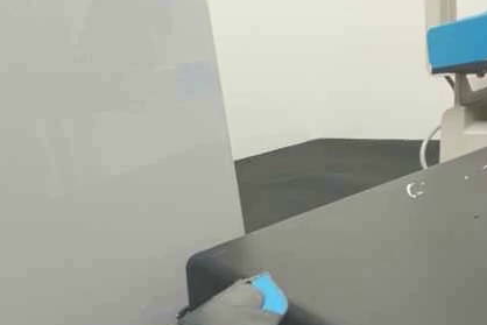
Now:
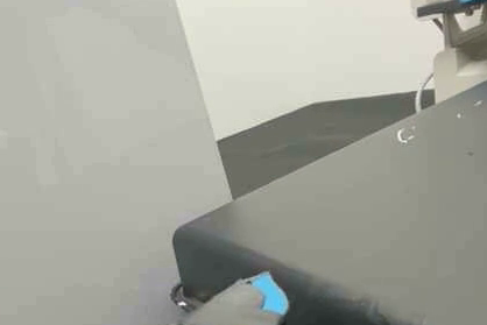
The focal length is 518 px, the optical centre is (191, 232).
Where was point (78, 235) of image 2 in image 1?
[99, 253]
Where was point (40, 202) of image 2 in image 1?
[67, 218]
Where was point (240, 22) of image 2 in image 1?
[257, 52]
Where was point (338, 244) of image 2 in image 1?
[349, 291]
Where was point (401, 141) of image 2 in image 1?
[410, 195]
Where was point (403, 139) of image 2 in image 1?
[412, 193]
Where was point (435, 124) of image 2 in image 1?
[443, 182]
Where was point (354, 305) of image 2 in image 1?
out of view
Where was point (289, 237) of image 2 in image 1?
[302, 278]
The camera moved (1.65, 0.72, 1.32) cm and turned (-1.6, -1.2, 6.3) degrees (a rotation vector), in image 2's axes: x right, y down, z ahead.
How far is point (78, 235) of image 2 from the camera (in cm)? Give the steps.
Match in image 1: (99, 253)
Lens distortion: small
With the camera's turn undone = (99, 253) rotated by (1.6, 1.2, -6.3) degrees = (112, 248)
Parallax in x = 112 - 78 = 34 px
Pixels from centre = 112 - 191 = -79 px
Depth = (focal length * move right - pixels from centre * move ahead) / parallax = (518 * 1.65 - (-79) * 1.32) / 34 = (854.7 - (-104.28)) / 34 = 958.98 / 34 = 28.2 cm
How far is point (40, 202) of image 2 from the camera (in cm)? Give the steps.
Match in image 1: (67, 218)
Lens distortion: small
With the camera's turn undone = (67, 218) rotated by (1.6, 1.2, -6.3) degrees = (77, 217)
Parallax in x = 77 - 40 = 37 px
Pixels from centre = 77 - 191 = -114 px
Depth = (focal length * move right - pixels from centre * move ahead) / parallax = (518 * 1.65 - (-114) * 1.32) / 37 = (854.7 - (-150.48)) / 37 = 1005.18 / 37 = 27.2 cm
